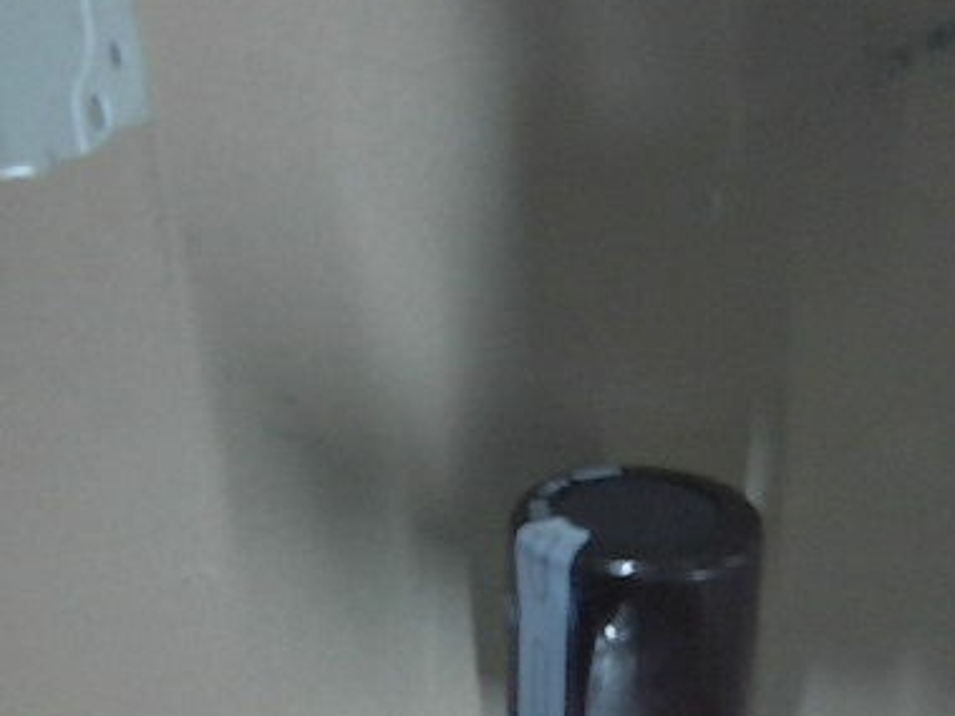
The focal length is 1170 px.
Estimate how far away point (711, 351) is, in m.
0.153
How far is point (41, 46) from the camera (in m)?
0.128
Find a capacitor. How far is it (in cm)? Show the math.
Pixel: (633, 558)
Endpoints: (512, 701), (744, 705)
Size in the image = √((744 - 512)² + (705 - 701)²) = 232 px
Physical size ≈ 2.8 cm
Depth = focal length × physical size / size in the image = 1170 × 2.8 / 232 = 14.1 cm
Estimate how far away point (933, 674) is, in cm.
16.3
